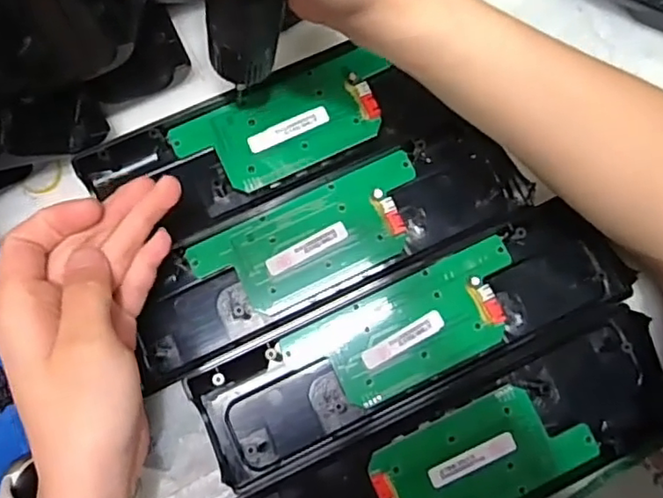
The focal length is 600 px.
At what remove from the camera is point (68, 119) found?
0.334 m

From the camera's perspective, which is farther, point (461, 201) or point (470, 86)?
point (461, 201)

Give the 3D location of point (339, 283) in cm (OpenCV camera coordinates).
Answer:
(0.5, 2.0, 33.5)

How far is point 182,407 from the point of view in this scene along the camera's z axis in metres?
0.331

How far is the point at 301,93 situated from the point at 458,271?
0.459ft

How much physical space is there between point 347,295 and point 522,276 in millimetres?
102

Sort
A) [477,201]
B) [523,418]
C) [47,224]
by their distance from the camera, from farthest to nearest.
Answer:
1. [477,201]
2. [523,418]
3. [47,224]

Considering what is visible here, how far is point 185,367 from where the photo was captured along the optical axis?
1.098 feet

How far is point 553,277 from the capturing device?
34.5cm

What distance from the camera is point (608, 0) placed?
1.231 feet

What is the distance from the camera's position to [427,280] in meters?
0.339

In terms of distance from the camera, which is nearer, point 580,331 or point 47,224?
point 47,224

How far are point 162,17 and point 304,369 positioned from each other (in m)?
0.218

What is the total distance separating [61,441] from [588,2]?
381 mm

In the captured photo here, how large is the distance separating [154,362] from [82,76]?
0.163m

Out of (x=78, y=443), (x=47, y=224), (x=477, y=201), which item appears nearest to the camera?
(x=78, y=443)

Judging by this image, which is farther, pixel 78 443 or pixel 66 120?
pixel 66 120

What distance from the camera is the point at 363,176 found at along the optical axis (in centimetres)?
34.8

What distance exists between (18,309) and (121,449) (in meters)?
0.071

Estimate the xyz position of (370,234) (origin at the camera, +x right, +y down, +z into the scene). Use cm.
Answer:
(2.2, -0.8, 34.2)

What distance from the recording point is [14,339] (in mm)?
240

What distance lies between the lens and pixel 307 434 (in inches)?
12.87

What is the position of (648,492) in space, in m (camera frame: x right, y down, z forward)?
(0.317, 0.243, 0.596)
